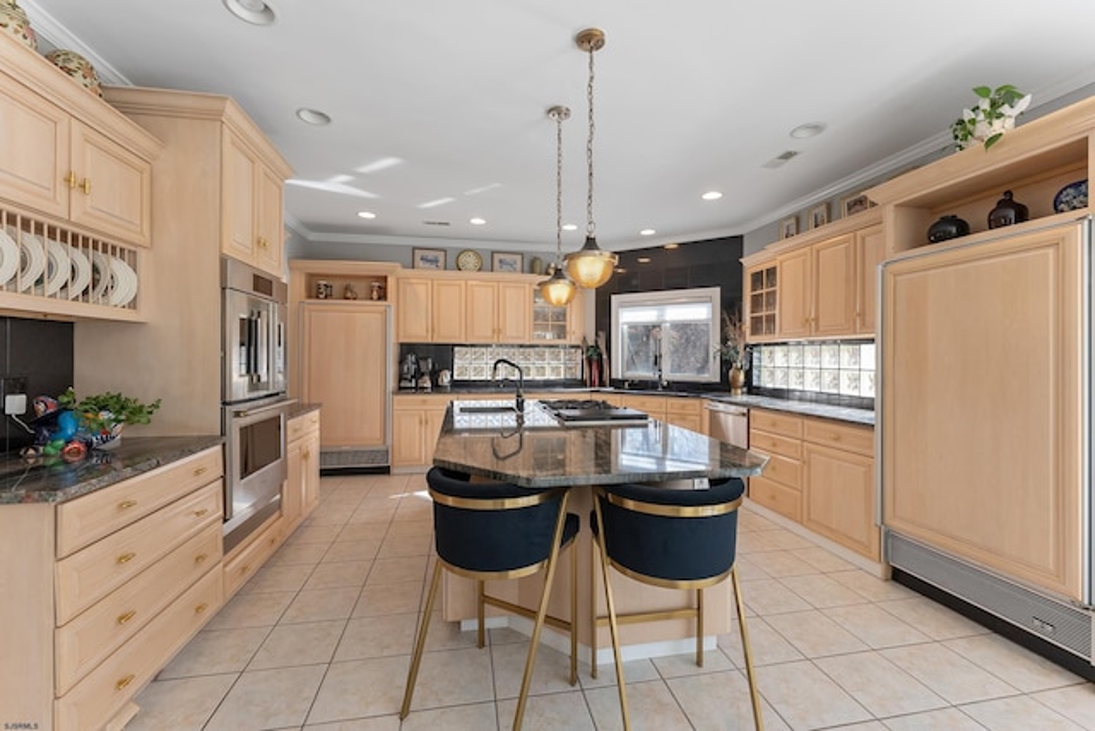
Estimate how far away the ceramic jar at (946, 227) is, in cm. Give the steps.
Edges: (926, 234), (968, 224)
True span ≈ 22.8 cm
Apparent span = √((968 − 926)² + (234 − 224)²) = 43 px
Focal length ≈ 480 px
Distance from the camera = focal length × true span / apparent span = 480 × 22.8 / 43 = 254.5 cm
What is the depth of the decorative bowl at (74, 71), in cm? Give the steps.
Edges: (46, 53), (102, 93)
True span ≈ 26.8 cm
Apparent span = √((102 − 46)² + (93 − 53)²) = 69 px
Distance from the camera = focal length × true span / apparent span = 480 × 26.8 / 69 = 186.4 cm
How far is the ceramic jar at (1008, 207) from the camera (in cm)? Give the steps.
Edges: (987, 217), (1029, 217)
True span ≈ 20.1 cm
Apparent span = 1029 − 987 = 42 px
Distance from the camera = focal length × true span / apparent span = 480 × 20.1 / 42 = 229.7 cm
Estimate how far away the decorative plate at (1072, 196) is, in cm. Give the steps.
Edges: (1053, 198), (1088, 198)
True span ≈ 15.0 cm
Apparent span = 1088 − 1053 = 35 px
Distance from the camera = focal length × true span / apparent span = 480 × 15.0 / 35 = 205.7 cm
